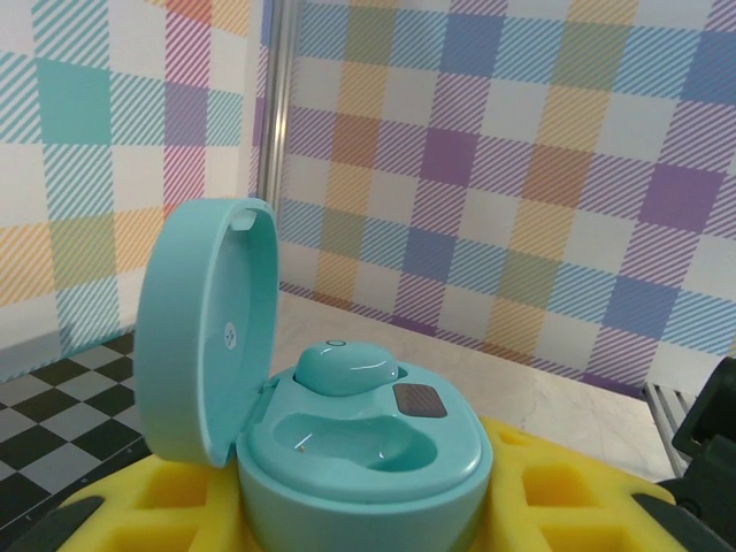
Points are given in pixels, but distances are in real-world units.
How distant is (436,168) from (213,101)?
385 millimetres

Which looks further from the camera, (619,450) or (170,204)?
(170,204)

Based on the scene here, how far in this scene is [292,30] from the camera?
0.806 metres

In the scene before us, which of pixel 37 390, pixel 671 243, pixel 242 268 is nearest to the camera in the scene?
pixel 242 268

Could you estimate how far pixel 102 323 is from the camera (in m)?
0.628

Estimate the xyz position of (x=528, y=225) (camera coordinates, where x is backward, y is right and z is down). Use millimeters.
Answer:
(-750, 278, -86)

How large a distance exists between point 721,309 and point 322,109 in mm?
731

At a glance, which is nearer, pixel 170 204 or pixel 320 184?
pixel 170 204

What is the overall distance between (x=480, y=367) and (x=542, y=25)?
52.6cm

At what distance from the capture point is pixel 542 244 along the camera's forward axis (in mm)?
748

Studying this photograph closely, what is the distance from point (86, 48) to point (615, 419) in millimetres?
813

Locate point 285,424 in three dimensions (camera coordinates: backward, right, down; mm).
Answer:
(-71, -12, 23)

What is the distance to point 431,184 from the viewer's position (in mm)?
795

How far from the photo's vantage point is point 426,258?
0.831 meters

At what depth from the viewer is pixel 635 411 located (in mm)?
641

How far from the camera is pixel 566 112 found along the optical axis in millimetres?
690

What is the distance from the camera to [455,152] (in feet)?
2.514
